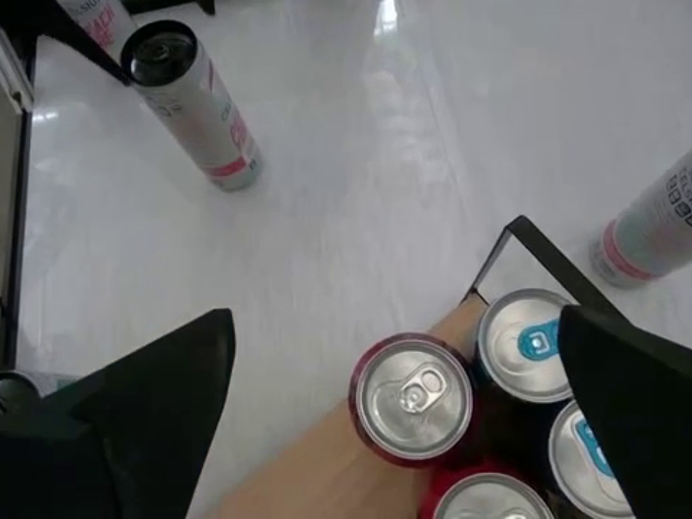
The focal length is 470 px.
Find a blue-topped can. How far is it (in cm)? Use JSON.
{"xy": [518, 359], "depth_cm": 21.1}
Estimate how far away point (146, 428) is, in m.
0.068
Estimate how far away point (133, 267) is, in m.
0.440
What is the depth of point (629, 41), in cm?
46.2
